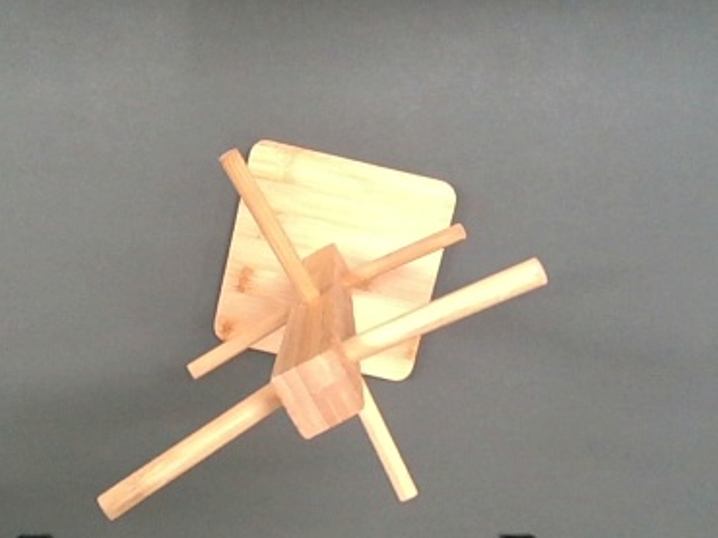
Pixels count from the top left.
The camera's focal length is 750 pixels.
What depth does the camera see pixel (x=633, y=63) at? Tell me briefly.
It's roughly 59.6 cm from the lens.
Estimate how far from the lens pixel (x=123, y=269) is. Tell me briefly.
59.7 cm or so.
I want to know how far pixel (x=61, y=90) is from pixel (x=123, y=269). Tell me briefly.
Estimated: 14.8 cm.
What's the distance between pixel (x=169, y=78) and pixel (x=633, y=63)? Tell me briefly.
Estimated: 35.8 cm.
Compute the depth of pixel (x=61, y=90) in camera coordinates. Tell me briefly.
About 57.8 cm.
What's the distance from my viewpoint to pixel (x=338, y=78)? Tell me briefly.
Roughly 58.7 cm from the viewpoint.
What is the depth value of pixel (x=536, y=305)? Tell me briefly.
Maybe 61.5 cm.
